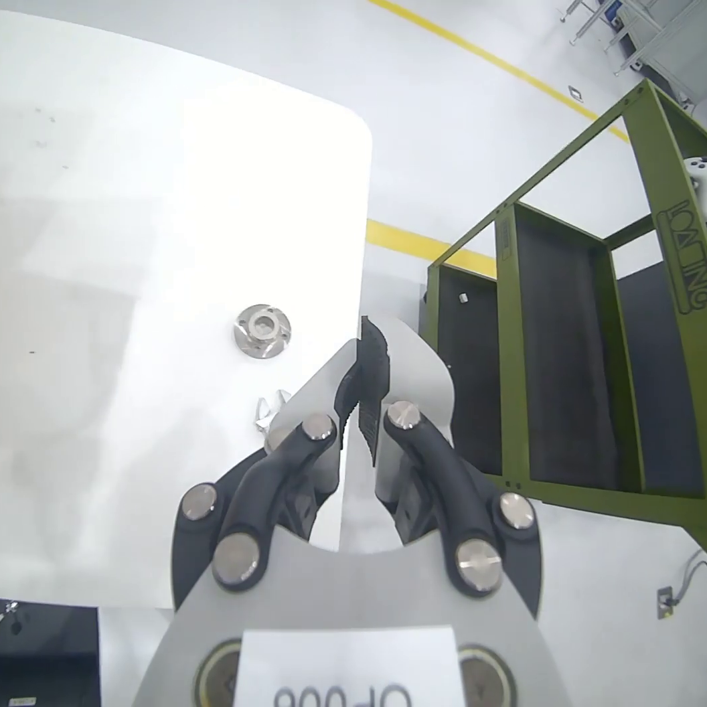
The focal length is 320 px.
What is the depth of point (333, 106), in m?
0.433
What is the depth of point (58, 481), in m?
0.246
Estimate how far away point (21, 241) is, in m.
0.277
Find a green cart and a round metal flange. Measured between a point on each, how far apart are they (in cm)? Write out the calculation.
Green cart: pixel (618, 349), depth ≈ 80.4 cm
Round metal flange: pixel (262, 329), depth ≈ 31.9 cm
Gap across the image ≈ 76.3 cm
Depth gap = 80.4 - 31.9 = 48.5 cm
Total distance = √(gap across the image² + depth gap²) = √(76.3² + 48.5²) = 90.4 cm
